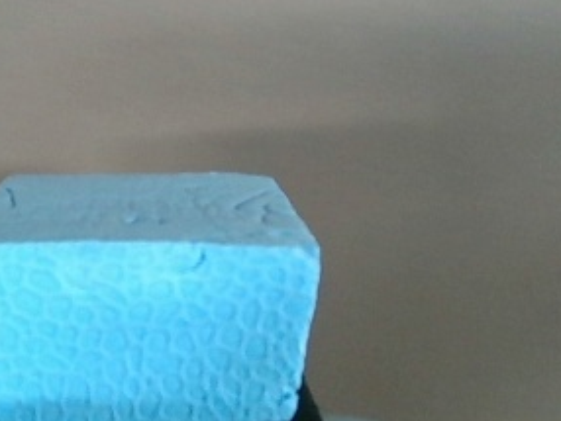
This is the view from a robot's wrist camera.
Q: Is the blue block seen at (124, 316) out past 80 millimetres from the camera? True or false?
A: True
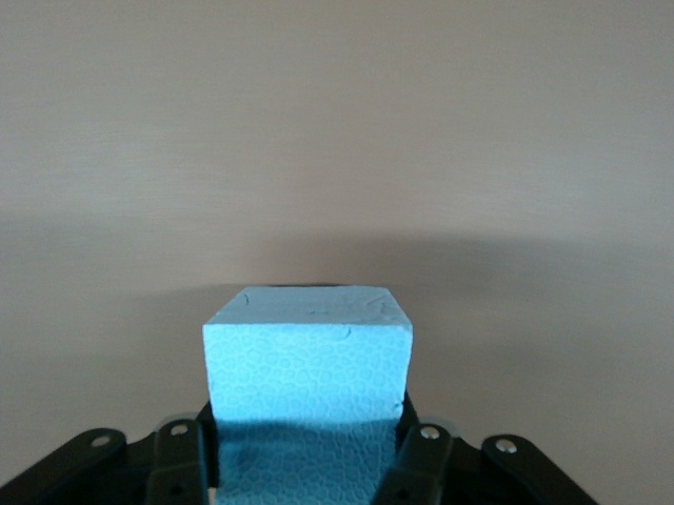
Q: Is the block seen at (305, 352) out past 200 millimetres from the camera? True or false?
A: False
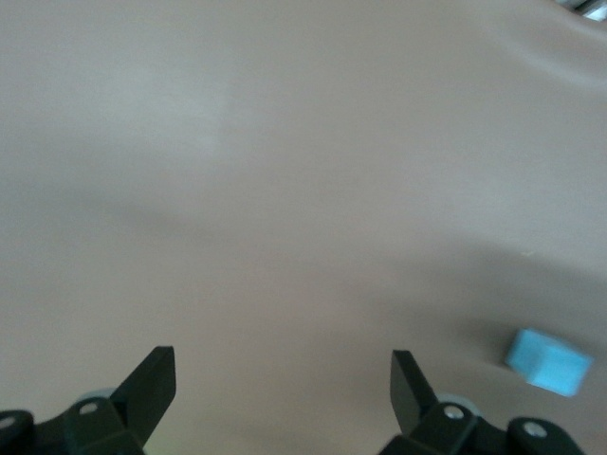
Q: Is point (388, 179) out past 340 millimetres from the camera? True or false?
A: True
